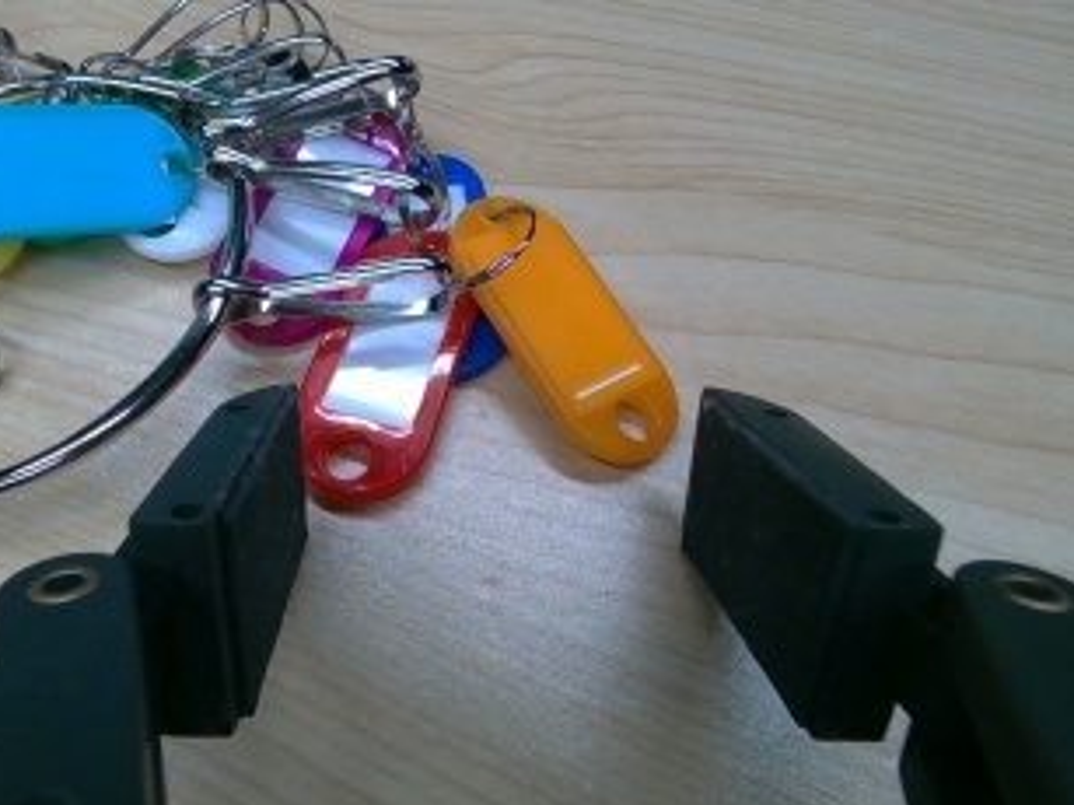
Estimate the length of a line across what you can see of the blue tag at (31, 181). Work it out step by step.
Physical span ~ 2.1 cm
Endpoints: (31, 106), (31, 236)
Span in pixels = 236 - 106 = 130 px
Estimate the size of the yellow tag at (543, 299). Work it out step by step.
Physical span ~ 4.7 cm
Endpoints: (477, 205), (652, 454)
Span in pixels = sqrt((652 - 477)**2 + (454 - 205)**2) = 304 px
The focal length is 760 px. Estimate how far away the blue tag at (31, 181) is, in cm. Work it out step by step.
Depth = focal length * physical span / span in pixels = 760 * 2.1 / 130 = 12.3 cm
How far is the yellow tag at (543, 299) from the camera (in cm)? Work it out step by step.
Depth = focal length * physical span / span in pixels = 760 * 4.7 / 304 = 11.8 cm
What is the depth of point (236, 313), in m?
0.115
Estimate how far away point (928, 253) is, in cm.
13.5
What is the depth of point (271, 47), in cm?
13.9
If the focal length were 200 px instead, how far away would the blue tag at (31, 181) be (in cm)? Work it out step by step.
Depth = focal length * physical span / span in pixels = 200 * 2.1 / 130 = 3.2 cm
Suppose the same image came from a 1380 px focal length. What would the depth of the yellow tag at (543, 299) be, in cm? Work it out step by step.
Depth = focal length * physical span / span in pixels = 1380 * 4.7 / 304 = 21.3 cm
